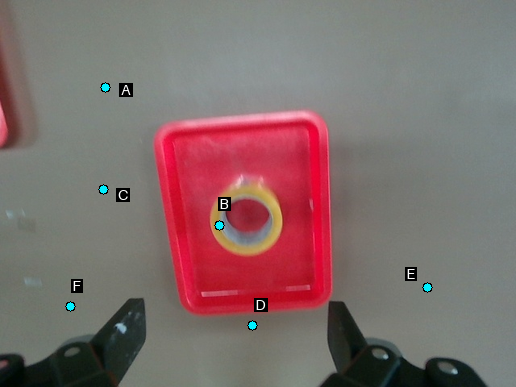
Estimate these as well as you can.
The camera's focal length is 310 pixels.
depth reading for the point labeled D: 0.591 m
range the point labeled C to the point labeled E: 0.600 m
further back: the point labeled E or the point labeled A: the point labeled E
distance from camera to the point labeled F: 0.585 m
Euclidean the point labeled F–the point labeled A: 0.410 m
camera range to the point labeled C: 0.526 m
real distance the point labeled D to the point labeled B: 0.233 m
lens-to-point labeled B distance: 0.487 m
